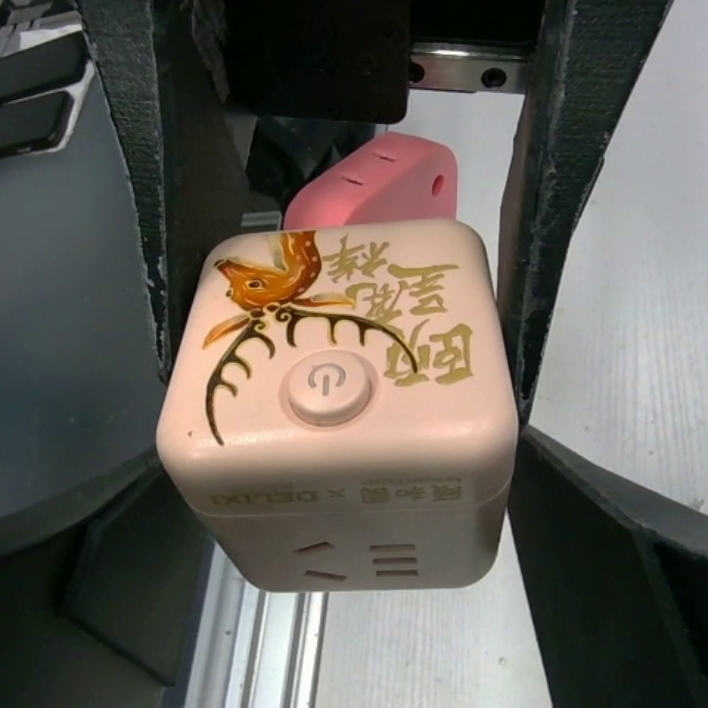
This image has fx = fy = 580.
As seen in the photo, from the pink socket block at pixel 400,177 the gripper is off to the left.
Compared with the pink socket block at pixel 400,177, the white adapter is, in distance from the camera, closer.
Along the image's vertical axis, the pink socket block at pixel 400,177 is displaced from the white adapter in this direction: up.
